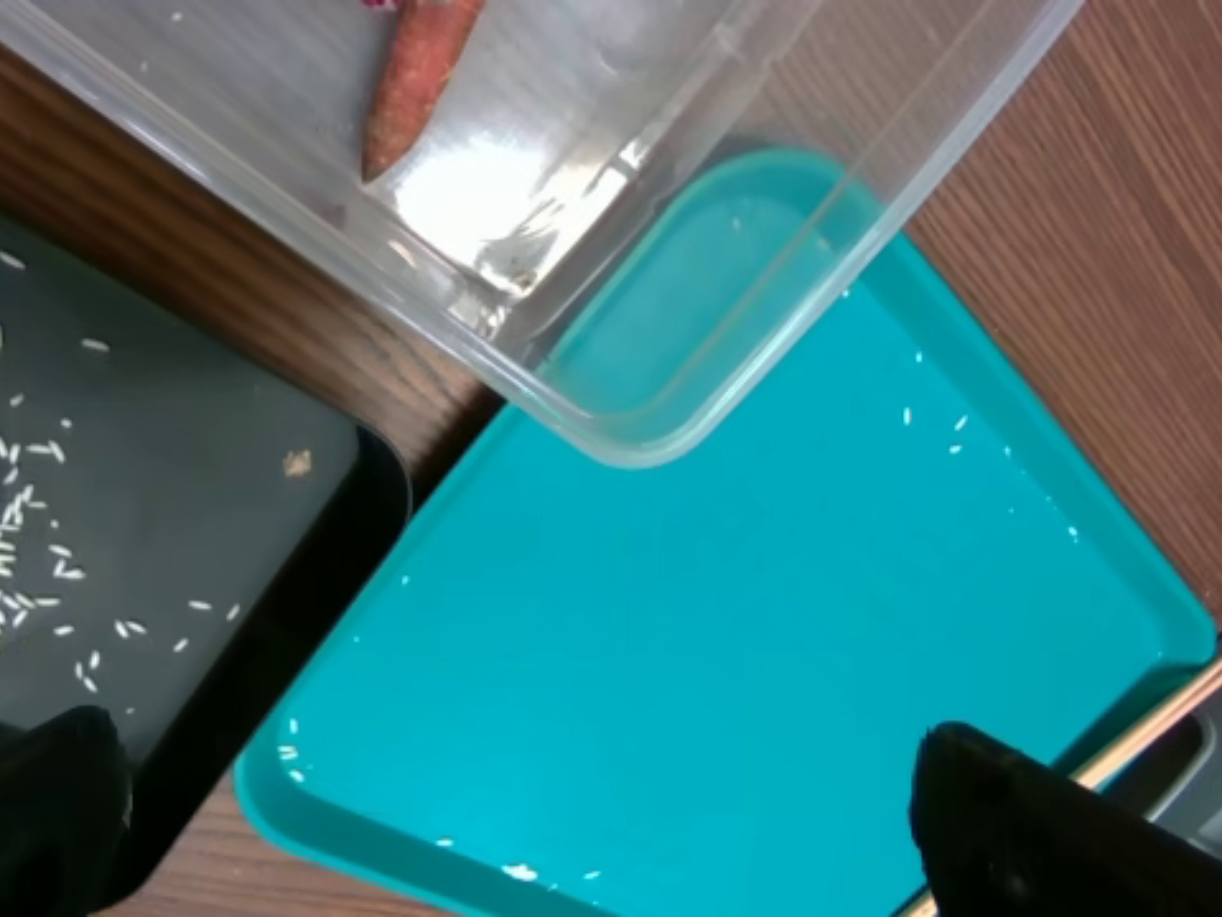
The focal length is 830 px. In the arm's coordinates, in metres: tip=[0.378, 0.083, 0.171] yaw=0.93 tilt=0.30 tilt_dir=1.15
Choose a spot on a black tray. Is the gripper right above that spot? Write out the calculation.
Black tray: at (194, 523)
Going straight down, the gripper lands at: (352, 357)
Gap right in the image ≈ -0.052 m
Gap up in the image ≈ -0.049 m
Image right, in the arm's axes = (cos(yaw), sin(yaw)) = (cos(0.93), sin(0.93)) = (0.598, 0.802)
Image up, in the arm's axes = (-sin(yaw), cos(yaw)) = (-0.802, 0.598)
Move = gap right × image right + gap up × image up = -0.052 × (0.598, 0.802) + (-0.049) × (-0.802, 0.598) = (0.008, -0.071) m
New position = tip + move = (0.378, 0.083) + (0.008, -0.071) = (0.386, 0.012) m
Distance to move = √(0.008² + (-0.071)²) = 0.071 m
Lined up (within 0.02 m)? 0.071 ≥ 0.02, so no
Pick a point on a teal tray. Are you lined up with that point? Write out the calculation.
Teal tray: at (640, 666)
Going straight down, the gripper lands at: (352, 357)
Gap right in the image ≈ 0.104 m
Gap up in the image ≈ -0.134 m
Image right, in the arm's axes = (cos(yaw), sin(yaw)) = (cos(0.93), sin(0.93)) = (0.598, 0.802)
Image up, in the arm's axes = (-sin(yaw), cos(yaw)) = (-0.802, 0.598)
Move = gap right × image right + gap up × image up = 0.104 × (0.598, 0.802) + (-0.134) × (-0.802, 0.598) = (0.170, 0.003) m
New position = tip + move = (0.378, 0.083) + (0.170, 0.003) = (0.548, 0.086) m
Distance to move = √(0.170² + 0.003²) = 0.170 m
Lined up (within 0.02 m)? 0.170 ≥ 0.02, so no
